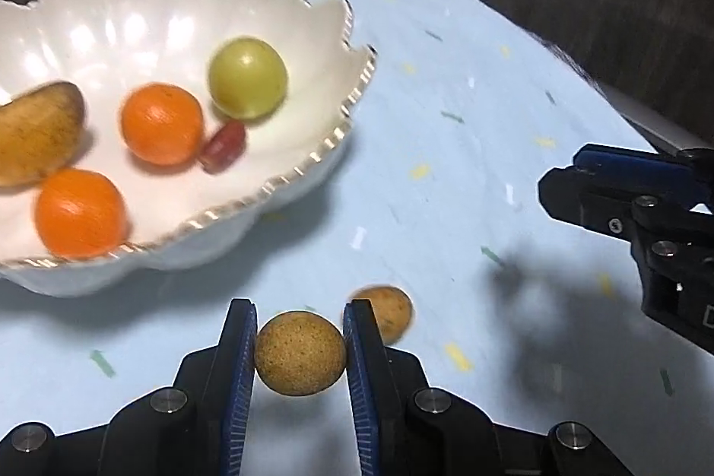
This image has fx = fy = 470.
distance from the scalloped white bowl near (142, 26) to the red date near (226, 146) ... 15 cm
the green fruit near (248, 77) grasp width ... 4 cm
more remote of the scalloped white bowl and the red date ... the scalloped white bowl
